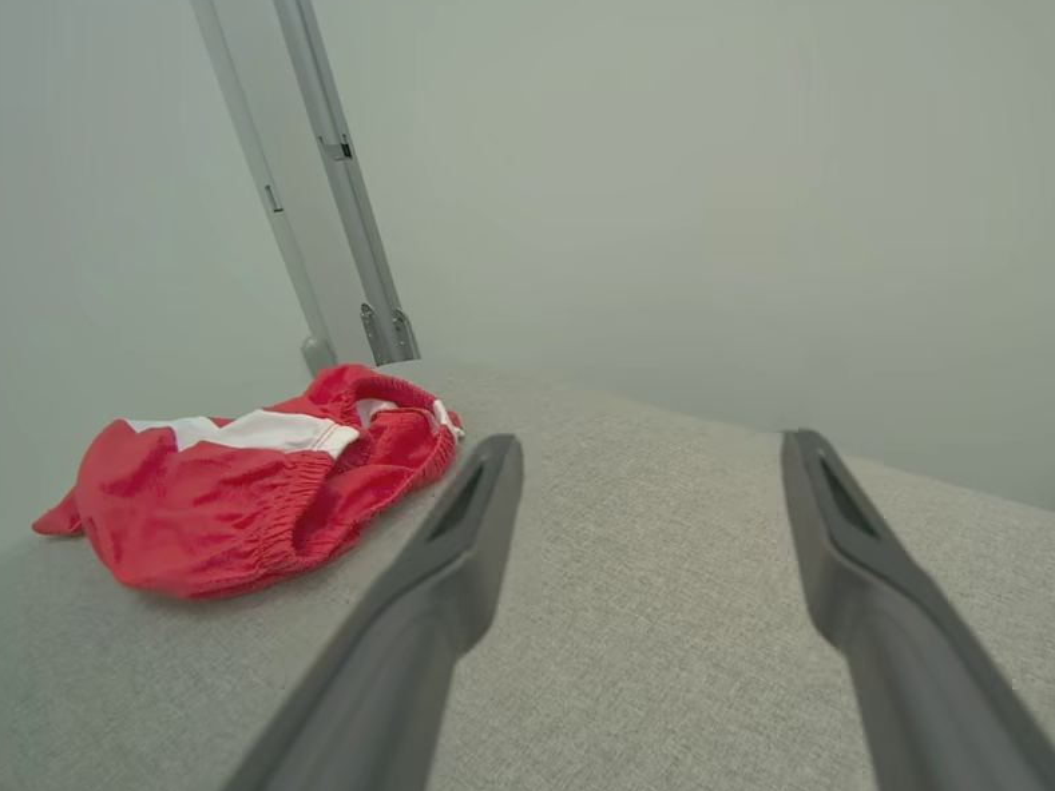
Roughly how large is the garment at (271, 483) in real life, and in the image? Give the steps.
Real size ≈ 25.3 cm
Edge pixels: (59, 535), (459, 438)
Size in the image = √((459 - 59)² + (535 - 438)²) = 412 px
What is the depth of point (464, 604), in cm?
8.4
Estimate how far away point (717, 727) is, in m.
0.238
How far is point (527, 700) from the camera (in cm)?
25.8
